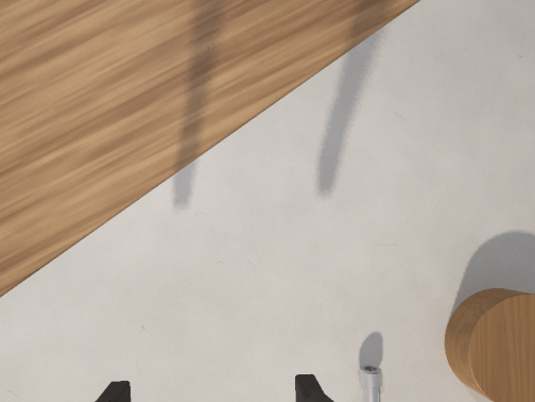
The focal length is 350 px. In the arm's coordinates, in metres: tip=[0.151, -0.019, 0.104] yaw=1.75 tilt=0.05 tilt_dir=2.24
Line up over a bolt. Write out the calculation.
Bolt: at (370, 394)
Going straight down, the gripper lands at: (214, 351)
Error right in the picture ≈ 0.082 m
Error up in the picture ≈ -0.024 m
Picture right, in the arm's axes = (cos(yaw), sin(yaw)) = (cos(1.75), sin(1.75)) = (-0.178, 0.984)
Picture up, in the arm's axes = (-sin(yaw), cos(yaw)) = (-0.984, -0.178)
Move = error right · picture right + error up · picture up = 0.082 · (-0.178, 0.984) + (-0.024) · (-0.984, -0.178) = (0.009, 0.085) m
New position = tip + move = (0.151, -0.019) + (0.009, 0.085) = (0.160, 0.066) m
Distance to move = √(0.009² + 0.085²) = 0.085 m
Already lined up (within 0.02 m)? 0.085 ≥ 0.02, so no
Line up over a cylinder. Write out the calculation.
Cylinder: at (513, 348)
Going straight down, the gripper lands at: (214, 351)
Error right in the picture ≈ 0.153 m
Error up in the picture ≈ 0.000 m
Picture right, in the arm's axes = (cos(yaw), sin(yaw)) = (cos(1.75), sin(1.75)) = (-0.178, 0.984)
Picture up, in the arm's axes = (-sin(yaw), cos(yaw)) = (-0.984, -0.178)
Move = error right · picture right + error up · picture up = 0.153 · (-0.178, 0.984) + 0.000 · (-0.984, -0.178) = (-0.027, 0.151) m
New position = tip + move = (0.151, -0.019) + (-0.027, 0.151) = (0.124, 0.132) m
Distance to move = √((-0.027)² + 0.151²) = 0.153 m
Already lined up (within 0.02 m)? 0.153 ≥ 0.02, so no
